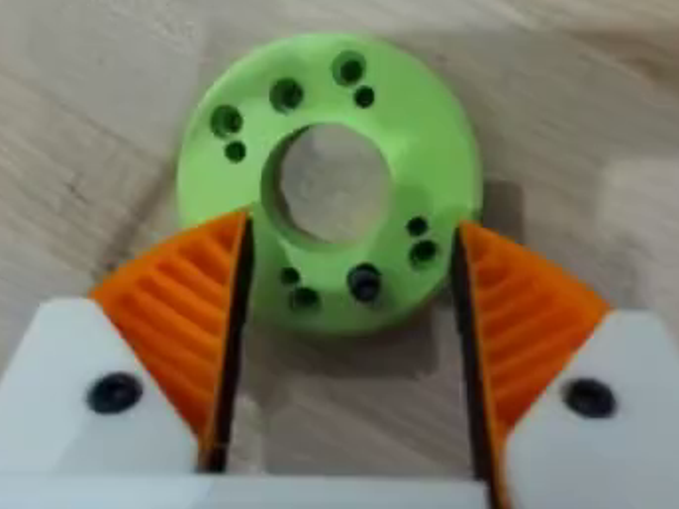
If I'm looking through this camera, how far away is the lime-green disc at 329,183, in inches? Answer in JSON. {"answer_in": 8.7}
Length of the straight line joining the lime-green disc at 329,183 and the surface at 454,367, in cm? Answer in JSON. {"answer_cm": 7.1}
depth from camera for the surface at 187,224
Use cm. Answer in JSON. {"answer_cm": 22.1}
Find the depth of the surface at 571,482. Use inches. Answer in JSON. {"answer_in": 4.5}
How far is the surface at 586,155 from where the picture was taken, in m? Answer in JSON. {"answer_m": 0.216}
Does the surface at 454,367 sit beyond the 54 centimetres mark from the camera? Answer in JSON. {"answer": false}
